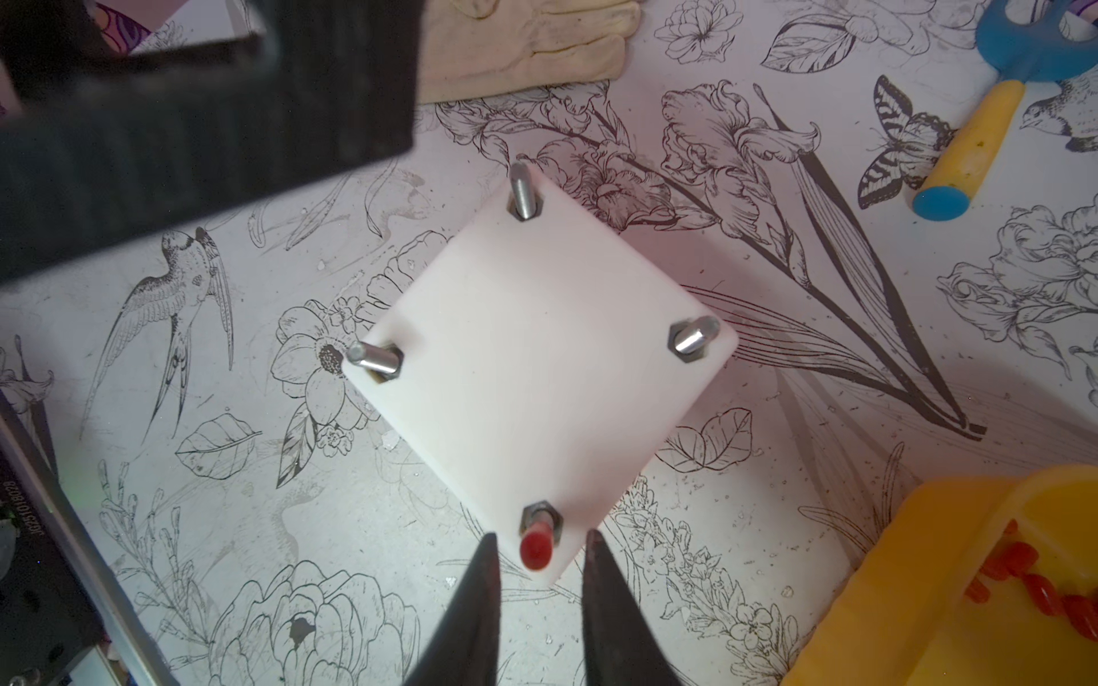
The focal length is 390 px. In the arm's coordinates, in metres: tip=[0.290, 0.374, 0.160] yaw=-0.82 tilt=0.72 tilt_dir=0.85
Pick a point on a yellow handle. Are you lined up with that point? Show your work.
Yellow handle: pixel (966, 160)
Going straight down, the gripper lands at: (545, 543)
Gap right in the image ≈ 0.243 m
Gap up in the image ≈ 0.180 m
Image right, in the arm's axes = (cos(yaw), sin(yaw)) = (cos(-0.82), sin(-0.82)) = (0.682, -0.731)
Image up, in the arm's axes = (-sin(yaw), cos(yaw)) = (0.731, 0.682)
Move = gap right · image right + gap up · image up = 0.243 · (0.682, -0.731) + 0.180 · (0.731, 0.682) = (0.297, -0.055) m
New position = tip + move = (0.290, 0.374) + (0.297, -0.055) = (0.587, 0.319) m
Length of the move = √(0.297² + (-0.055)²) = 0.302 m
Lined up (within 0.02 m)? 0.302 ≥ 0.02, so no
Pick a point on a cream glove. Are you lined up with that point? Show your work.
Cream glove: pixel (535, 41)
Going straight down, the gripper lands at: (545, 543)
Gap right in the image ≈ -0.017 m
Gap up in the image ≈ 0.294 m
Image right, in the arm's axes = (cos(yaw), sin(yaw)) = (cos(-0.82), sin(-0.82)) = (0.682, -0.731)
Image up, in the arm's axes = (-sin(yaw), cos(yaw)) = (0.731, 0.682)
Move = gap right · image right + gap up · image up = -0.017 · (0.682, -0.731) + 0.294 · (0.731, 0.682) = (0.203, 0.213) m
New position = tip + move = (0.290, 0.374) + (0.203, 0.213) = (0.493, 0.587) m
Length of the move = √(0.203² + 0.213²) = 0.294 m
Lined up (within 0.02 m)? 0.294 ≥ 0.02, so no
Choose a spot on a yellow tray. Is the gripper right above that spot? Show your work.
Yellow tray: pixel (901, 630)
Going straight down, the gripper lands at: (545, 543)
Gap right in the image ≈ 0.144 m
Gap up in the image ≈ -0.044 m
Image right, in the arm's axes = (cos(yaw), sin(yaw)) = (cos(-0.82), sin(-0.82)) = (0.682, -0.731)
Image up, in the arm's axes = (-sin(yaw), cos(yaw)) = (0.731, 0.682)
Move = gap right · image right + gap up · image up = 0.144 · (0.682, -0.731) + (-0.044) · (0.731, 0.682) = (0.066, -0.135) m
New position = tip + move = (0.290, 0.374) + (0.066, -0.135) = (0.356, 0.239) m
Length of the move = √(0.066² + (-0.135)²) = 0.150 m
Lined up (within 0.02 m)? 0.150 ≥ 0.02, so no
